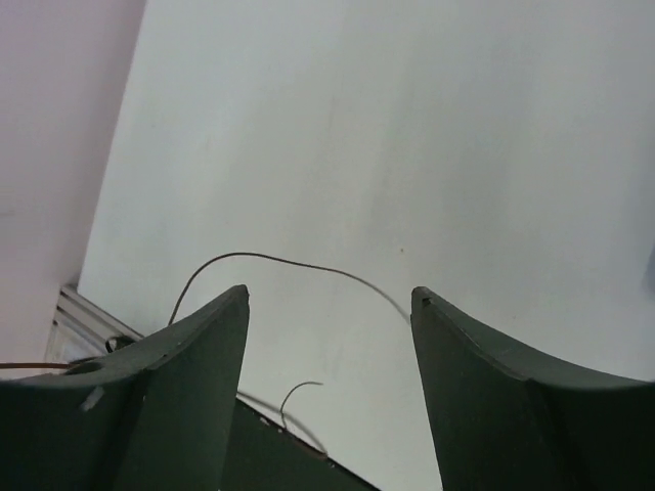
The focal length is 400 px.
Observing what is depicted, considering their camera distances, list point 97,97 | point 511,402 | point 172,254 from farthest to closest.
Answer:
point 97,97, point 172,254, point 511,402

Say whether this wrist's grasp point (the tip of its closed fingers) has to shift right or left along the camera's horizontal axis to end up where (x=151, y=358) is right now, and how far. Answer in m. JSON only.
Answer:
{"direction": "left", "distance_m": 0.035}

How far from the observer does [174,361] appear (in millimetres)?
80

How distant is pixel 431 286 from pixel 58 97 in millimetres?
681

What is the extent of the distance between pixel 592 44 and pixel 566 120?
0.228ft

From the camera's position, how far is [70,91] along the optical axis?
674mm

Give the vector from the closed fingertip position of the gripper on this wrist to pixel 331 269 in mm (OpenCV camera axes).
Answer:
(0, 8, 318)

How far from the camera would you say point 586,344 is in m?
0.338

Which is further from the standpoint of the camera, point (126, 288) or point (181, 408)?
point (126, 288)

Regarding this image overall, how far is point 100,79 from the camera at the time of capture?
708 millimetres

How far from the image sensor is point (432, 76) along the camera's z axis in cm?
42.5

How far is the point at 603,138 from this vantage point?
1.129ft

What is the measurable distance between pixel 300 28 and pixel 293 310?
365 millimetres

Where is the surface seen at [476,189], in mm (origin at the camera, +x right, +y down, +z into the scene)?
(142, -58, 394)

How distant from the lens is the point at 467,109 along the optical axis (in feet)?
1.326

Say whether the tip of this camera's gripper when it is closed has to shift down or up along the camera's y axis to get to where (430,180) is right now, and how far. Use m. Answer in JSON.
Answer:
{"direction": "up", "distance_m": 0.088}

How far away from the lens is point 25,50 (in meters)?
0.610

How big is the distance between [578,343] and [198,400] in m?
0.351

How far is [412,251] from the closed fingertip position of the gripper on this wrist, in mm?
285

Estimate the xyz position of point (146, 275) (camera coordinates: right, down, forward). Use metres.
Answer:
(-0.295, 0.044, 0.634)

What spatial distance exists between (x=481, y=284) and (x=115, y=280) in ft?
1.936

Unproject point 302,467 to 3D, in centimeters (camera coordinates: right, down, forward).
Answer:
(-3.4, 25.5, 46.1)

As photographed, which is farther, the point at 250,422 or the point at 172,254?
the point at 172,254

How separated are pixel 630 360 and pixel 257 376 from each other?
0.394 m

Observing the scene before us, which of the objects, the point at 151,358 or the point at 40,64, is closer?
the point at 151,358

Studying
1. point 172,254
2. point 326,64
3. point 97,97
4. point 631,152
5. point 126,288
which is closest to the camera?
point 631,152

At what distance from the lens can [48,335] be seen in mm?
765
